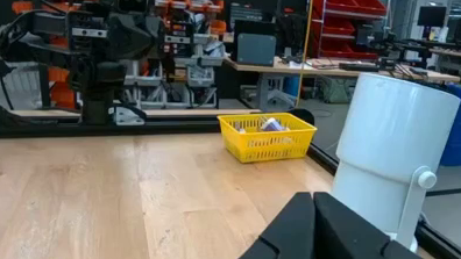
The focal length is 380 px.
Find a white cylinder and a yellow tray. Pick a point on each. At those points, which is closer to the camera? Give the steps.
White cylinder: pixel (403, 112), depth ≈ 35.9 cm
Yellow tray: pixel (257, 145), depth ≈ 64.4 cm
Depths: 35.9 < 64.4
Closer to the camera: white cylinder
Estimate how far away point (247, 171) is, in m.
0.624
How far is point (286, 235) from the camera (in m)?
0.077
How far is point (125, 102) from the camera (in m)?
0.766
